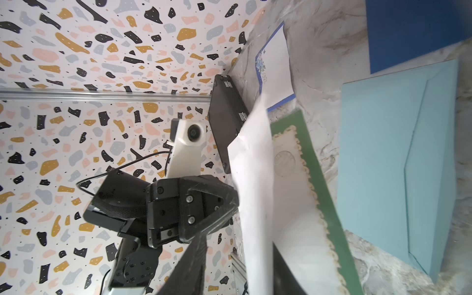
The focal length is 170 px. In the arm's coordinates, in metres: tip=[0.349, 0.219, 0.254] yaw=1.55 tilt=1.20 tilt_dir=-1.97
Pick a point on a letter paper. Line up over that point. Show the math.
Letter paper: at (293, 178)
Going straight down, the gripper lands at: (305, 221)
Error right in the image ~ -0.013 m
Error up in the image ~ 0.025 m
Image right, in the arm's axes = (cos(yaw), sin(yaw)) = (cos(1.55), sin(1.55)) = (0.021, 1.000)
Image up, in the arm's axes = (-sin(yaw), cos(yaw)) = (-1.000, 0.021)
Move = error right * image right + error up * image up = -0.013 * (0.021, 1.000) + 0.025 * (-1.000, 0.021) = (-0.025, -0.012) m
Target = tip + move = (0.349, 0.219) + (-0.025, -0.012) = (0.324, 0.207) m
Distance to move = sqrt((-0.025)**2 + (-0.012)**2) = 0.028 m
Already lined up (within 0.02 m)? 0.028 >= 0.02, so no
